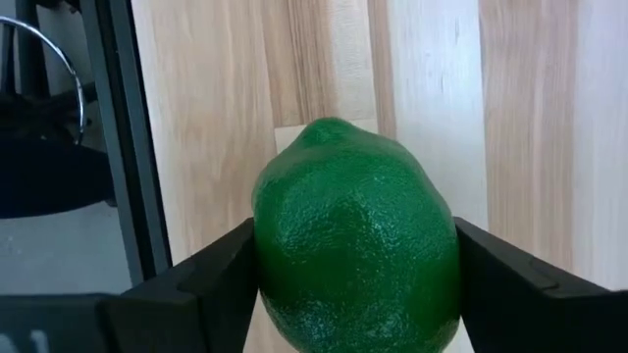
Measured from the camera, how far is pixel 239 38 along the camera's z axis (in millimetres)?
125

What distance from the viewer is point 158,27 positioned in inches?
4.93

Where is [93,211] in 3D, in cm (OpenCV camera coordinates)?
(-61.7, 9.2, 86.0)

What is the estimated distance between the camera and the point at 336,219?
78 mm

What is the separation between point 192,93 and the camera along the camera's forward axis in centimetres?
12.9

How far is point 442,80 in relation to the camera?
0.126 m

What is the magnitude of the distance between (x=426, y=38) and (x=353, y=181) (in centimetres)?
7.8

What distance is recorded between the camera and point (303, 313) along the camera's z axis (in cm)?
7.9

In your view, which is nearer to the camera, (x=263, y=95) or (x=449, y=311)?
(x=449, y=311)

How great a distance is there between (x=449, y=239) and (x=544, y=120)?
8.2 centimetres

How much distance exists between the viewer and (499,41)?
0.405 feet

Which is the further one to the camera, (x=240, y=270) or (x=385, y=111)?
(x=385, y=111)

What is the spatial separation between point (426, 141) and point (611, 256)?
0.095 m

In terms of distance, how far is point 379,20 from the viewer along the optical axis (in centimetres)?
12.3

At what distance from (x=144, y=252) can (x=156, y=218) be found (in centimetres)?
1.7

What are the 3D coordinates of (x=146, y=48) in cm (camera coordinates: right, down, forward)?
(-6.9, -5.2, 12.6)

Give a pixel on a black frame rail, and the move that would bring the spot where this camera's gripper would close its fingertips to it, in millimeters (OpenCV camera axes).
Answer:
[123,147], offset (-92, -31, 22)

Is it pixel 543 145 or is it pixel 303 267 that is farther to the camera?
pixel 543 145
